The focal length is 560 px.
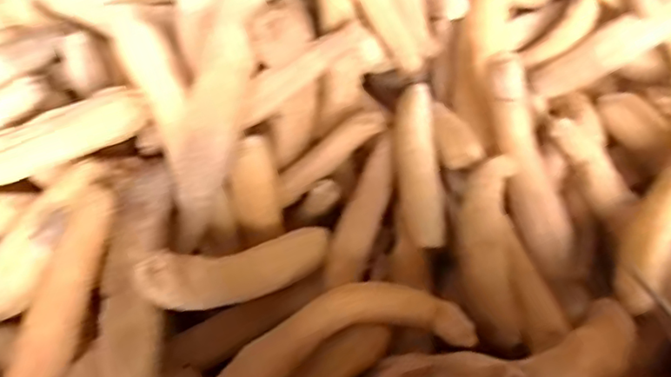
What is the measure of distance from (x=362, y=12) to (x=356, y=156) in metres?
0.26

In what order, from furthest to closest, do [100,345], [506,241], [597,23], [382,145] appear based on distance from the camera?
[597,23]
[382,145]
[506,241]
[100,345]

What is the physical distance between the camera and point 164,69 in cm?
77.1

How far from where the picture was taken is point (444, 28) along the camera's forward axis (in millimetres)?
1076

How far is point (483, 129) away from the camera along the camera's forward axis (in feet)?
3.20

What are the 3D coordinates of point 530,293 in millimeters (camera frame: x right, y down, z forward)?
(287, 154, 827)

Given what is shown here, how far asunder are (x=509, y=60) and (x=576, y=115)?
0.28 metres

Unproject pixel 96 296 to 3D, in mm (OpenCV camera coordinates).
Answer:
(-311, 141, 734)

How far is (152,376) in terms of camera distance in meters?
0.69

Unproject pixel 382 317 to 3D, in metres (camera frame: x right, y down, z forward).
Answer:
(0.063, 0.172, 0.750)

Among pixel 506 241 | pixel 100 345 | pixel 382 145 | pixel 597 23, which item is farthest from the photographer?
pixel 597 23

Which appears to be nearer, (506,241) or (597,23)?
(506,241)

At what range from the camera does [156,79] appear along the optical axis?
772mm

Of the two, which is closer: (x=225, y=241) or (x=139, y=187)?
(x=139, y=187)

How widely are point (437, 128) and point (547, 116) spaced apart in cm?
25.9

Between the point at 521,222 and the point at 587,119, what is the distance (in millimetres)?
257

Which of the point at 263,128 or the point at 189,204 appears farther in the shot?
the point at 263,128

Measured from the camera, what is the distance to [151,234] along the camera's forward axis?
732mm

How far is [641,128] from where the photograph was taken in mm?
962

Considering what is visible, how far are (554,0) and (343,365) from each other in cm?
83.0

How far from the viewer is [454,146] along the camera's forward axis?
0.89 metres

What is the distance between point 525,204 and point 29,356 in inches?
28.95

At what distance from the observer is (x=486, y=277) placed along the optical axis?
78.5 cm
